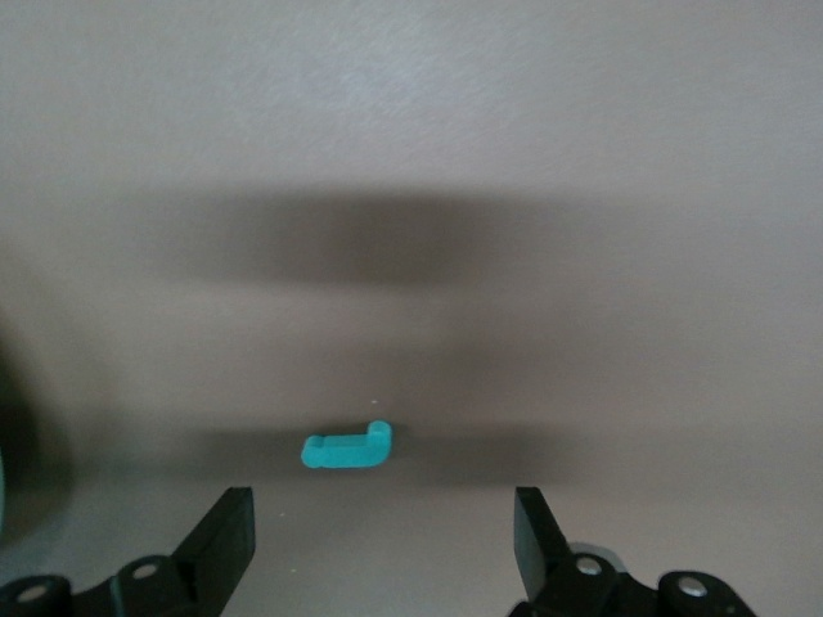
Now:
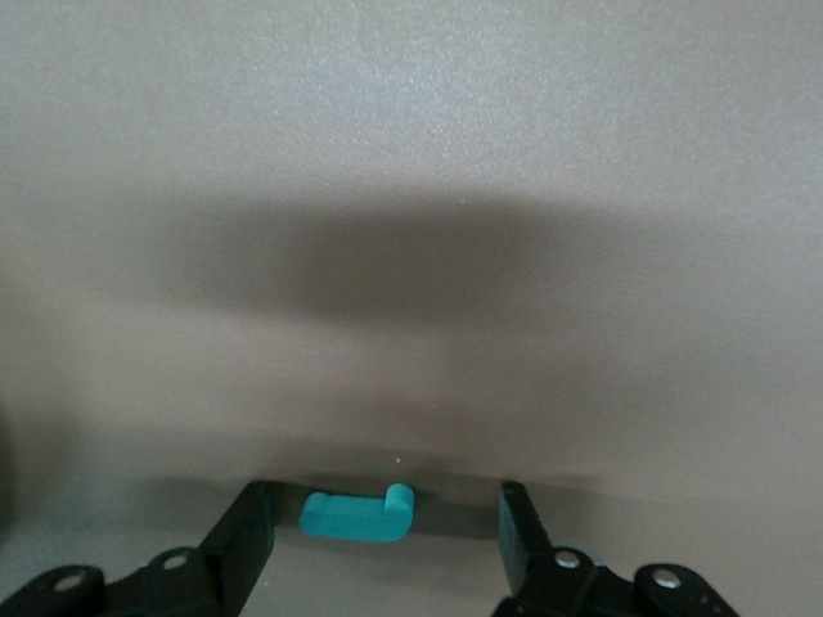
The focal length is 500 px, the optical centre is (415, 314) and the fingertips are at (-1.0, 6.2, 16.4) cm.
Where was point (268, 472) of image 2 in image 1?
[274, 418]
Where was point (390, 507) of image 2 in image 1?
[372, 439]
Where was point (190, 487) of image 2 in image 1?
[214, 436]
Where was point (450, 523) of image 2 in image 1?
[422, 447]
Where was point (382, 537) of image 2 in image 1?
[368, 463]
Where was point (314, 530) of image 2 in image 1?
[314, 463]
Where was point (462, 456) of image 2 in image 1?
[431, 397]
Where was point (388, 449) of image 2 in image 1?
[368, 392]
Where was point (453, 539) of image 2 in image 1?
[426, 459]
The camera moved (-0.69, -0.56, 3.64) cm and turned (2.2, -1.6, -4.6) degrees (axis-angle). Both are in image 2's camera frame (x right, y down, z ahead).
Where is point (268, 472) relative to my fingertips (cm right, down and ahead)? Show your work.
Match in image 1: (274, 418)
Lens distortion: small
Corrected for the turn = (274, 418) rotated by (-2.2, 1.6, 4.6) degrees = (279, 426)
Parallax in y = 426 - 472 = -46 px
Pixels from centre = 426 - 314 = 112 px
Depth = (focal length · move down - pixels from centre · move ahead) / parallax = (500 · (-0.56) - 112 · 3.64) / (-46) = (-280 - 407.68) / (-46) = -687.68 / (-46) = 14.9 cm
Right of the camera = (x - centre x) · depth / focal length = (268 - 415) · 14.9 / 500 = -4.4 cm
Down from the camera = (y - centre y) · depth / focal length = (472 - 314) · 14.9 / 500 = 4.7 cm
Offset = (right, down, depth) - fingertips = (-4.4, 4.7, 14.9) - (-1.0, 6.2, 16.4) = (-3.4, -1.5, -1.5) cm
Is that point where the fingertips would close? maybe
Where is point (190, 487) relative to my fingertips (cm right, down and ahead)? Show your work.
Match in image 1: (214, 436)
Lens distortion: small
Corrected for the turn = (214, 436) rotated by (-2.2, 1.6, 4.6) degrees = (218, 439)
Parallax in y = 439 - 487 = -48 px
Pixels from centre = 439 - 314 = 125 px
Depth = (focal length · move down - pixels from centre · move ahead) / parallax = (500 · (-0.56) - 125 · 3.64) / (-48) = (-280 - 455) / (-48) = -735 / (-48) = 15.3 cm
Right of the camera = (x - centre x) · depth / focal length = (190 - 415) · 15.3 / 500 = -6.9 cm
Down from the camera = (y - centre y) · depth / focal length = (487 - 314) · 15.3 / 500 = 5.3 cm
Offset = (right, down, depth) - fingertips = (-6.9, 5.3, 15.3) - (-1.0, 6.2, 16.4) = (-5.9, -0.9, -1.1) cm
Is that point where the fingertips would close? no
